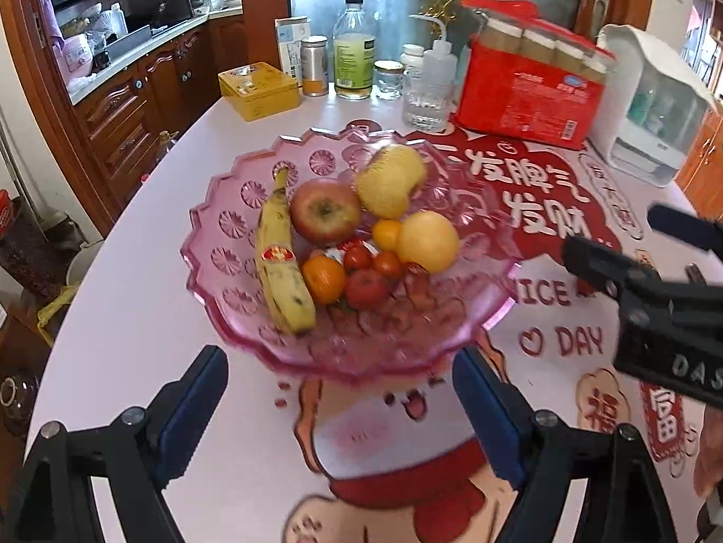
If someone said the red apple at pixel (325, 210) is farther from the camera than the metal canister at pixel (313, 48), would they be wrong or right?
Wrong.

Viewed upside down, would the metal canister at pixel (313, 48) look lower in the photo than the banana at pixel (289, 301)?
Yes.

